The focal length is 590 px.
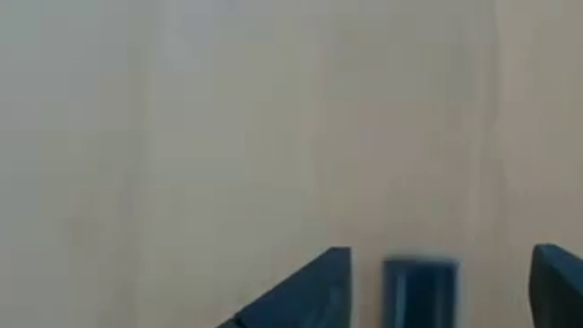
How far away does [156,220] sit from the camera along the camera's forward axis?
0.158 m

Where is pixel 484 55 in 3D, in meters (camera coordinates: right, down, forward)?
(0.052, -0.029, 0.153)

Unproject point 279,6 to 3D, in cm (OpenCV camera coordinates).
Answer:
(-0.2, -4.3, 16.5)

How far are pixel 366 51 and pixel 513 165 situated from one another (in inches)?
1.96

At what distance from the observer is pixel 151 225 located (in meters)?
0.158

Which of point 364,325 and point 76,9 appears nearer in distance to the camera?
point 364,325

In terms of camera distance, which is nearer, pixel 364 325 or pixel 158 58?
pixel 364 325

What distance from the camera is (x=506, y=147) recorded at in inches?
5.78

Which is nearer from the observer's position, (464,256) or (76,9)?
(464,256)

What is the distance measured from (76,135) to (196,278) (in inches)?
1.97

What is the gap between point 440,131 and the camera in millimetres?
151

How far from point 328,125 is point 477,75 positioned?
42mm

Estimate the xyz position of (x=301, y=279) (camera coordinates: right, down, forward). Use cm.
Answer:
(0.2, 1.8, 9.0)

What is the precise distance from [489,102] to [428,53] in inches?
0.84

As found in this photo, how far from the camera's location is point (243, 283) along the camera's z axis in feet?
0.495

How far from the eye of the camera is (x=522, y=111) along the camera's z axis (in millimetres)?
148

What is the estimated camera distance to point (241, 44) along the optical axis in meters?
0.164

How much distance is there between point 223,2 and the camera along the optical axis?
0.549 ft

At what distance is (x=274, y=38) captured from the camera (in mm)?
163

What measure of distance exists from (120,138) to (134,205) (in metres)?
0.018

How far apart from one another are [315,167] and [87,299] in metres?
0.066

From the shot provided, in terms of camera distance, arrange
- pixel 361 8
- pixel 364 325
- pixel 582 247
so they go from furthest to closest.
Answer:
pixel 361 8 > pixel 582 247 > pixel 364 325

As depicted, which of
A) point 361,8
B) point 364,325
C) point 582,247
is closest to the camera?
point 364,325
